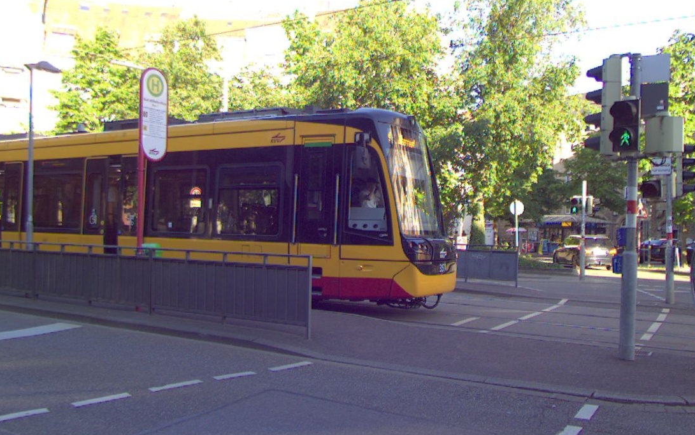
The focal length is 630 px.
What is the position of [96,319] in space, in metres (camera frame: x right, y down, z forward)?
(-3.56, 1.39, 8.81)

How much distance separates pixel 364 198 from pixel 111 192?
5992mm

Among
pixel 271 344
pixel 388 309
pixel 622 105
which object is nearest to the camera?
pixel 622 105

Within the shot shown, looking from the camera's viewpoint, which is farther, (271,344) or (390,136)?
(390,136)

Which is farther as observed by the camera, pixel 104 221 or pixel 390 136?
pixel 104 221

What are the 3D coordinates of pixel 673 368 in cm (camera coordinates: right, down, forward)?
(325, 145, 627)

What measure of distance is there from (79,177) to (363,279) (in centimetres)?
708

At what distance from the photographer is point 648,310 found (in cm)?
1154

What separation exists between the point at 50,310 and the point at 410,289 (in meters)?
5.56

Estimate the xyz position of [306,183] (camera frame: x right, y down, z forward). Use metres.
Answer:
(-0.69, -0.54, 10.48)

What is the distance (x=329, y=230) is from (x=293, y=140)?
160 centimetres

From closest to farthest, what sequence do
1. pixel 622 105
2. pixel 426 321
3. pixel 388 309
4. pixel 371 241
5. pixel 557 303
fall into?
1. pixel 622 105
2. pixel 426 321
3. pixel 371 241
4. pixel 388 309
5. pixel 557 303

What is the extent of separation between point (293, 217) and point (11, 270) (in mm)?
5117

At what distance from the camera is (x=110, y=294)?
31.4ft

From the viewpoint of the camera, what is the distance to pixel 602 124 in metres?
7.21

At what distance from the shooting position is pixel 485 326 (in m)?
8.74

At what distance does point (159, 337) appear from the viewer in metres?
7.76

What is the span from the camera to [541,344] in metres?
7.55

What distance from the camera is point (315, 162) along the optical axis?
37.2 ft

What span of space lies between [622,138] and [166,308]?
6.44 meters

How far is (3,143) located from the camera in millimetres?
14772

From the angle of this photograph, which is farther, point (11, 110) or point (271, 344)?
point (11, 110)

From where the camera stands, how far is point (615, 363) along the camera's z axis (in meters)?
6.55
